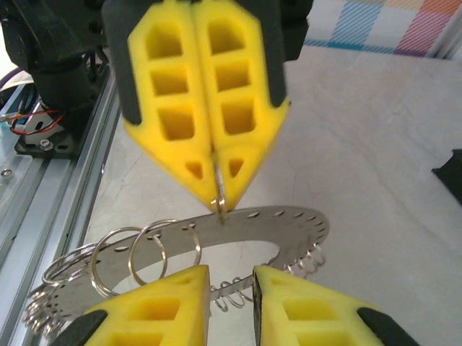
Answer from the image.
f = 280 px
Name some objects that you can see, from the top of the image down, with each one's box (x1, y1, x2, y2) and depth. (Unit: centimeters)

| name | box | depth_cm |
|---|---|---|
| colorful checkered cloth | [305, 0, 462, 57] | 65.8 |
| black object | [432, 149, 462, 205] | 37.4 |
| silver metal ring | [212, 160, 228, 223] | 8.8 |

